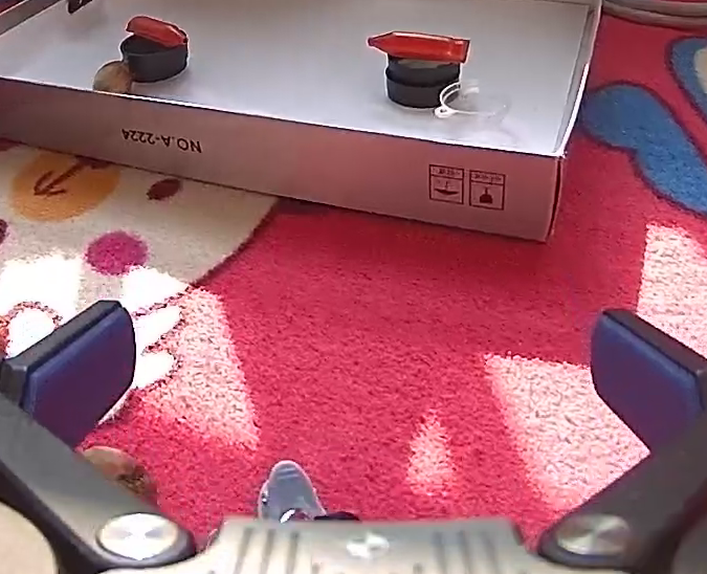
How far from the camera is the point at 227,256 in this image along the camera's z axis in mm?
271

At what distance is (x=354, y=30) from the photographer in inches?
16.11

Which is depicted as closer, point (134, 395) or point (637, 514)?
point (637, 514)

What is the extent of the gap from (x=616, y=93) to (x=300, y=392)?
0.702ft

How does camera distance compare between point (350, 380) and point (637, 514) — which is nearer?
point (637, 514)

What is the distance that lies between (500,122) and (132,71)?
180 mm

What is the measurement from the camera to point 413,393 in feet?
0.728

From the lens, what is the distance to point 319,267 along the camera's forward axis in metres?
0.264

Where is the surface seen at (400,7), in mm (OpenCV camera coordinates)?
(27, -160, 430)

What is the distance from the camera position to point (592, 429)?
205 mm

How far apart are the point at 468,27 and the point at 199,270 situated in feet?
0.733

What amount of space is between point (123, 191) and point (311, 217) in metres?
0.080

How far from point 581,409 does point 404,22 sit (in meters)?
0.272

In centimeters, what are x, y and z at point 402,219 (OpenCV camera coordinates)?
(1.8, -2.4, 28.1)

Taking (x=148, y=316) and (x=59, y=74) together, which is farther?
(x=59, y=74)

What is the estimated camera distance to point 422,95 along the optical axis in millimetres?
335

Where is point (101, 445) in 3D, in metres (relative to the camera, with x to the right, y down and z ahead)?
(-0.070, 0.047, 0.211)

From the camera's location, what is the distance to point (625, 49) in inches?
14.74

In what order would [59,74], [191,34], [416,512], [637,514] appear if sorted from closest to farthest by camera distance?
[637,514] < [416,512] < [59,74] < [191,34]

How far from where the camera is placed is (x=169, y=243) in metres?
0.276

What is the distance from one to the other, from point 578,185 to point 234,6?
0.260m

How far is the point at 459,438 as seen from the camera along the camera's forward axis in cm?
20.9

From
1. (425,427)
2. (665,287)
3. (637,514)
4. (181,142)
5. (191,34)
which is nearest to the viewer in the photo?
(637,514)
